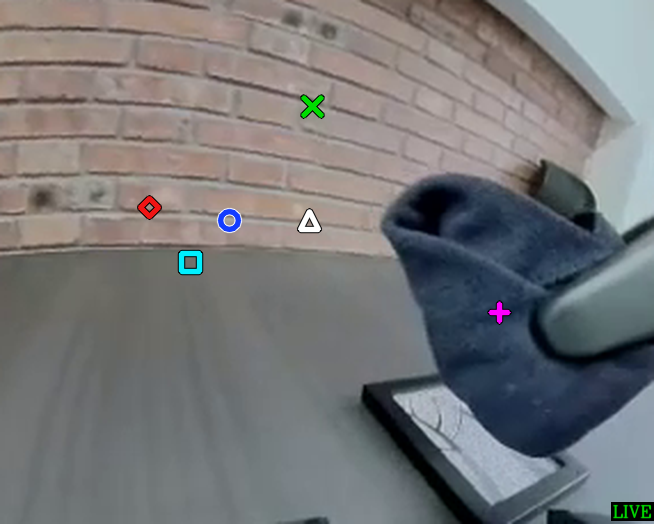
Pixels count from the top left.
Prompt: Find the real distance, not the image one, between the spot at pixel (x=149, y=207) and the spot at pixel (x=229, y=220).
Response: about 5.6 inches

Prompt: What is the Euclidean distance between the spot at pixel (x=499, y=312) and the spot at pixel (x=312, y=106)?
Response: about 26.3 inches

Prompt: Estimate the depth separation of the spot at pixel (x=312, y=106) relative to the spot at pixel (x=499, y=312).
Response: about 22.9 inches

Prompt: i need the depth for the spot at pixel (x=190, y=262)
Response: about 22.7 inches

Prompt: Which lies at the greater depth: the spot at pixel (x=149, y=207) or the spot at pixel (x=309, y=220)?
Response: the spot at pixel (x=309, y=220)

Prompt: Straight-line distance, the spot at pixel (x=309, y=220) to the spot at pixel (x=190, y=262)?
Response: about 10.3 inches

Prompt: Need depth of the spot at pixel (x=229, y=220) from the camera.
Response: about 27.0 inches

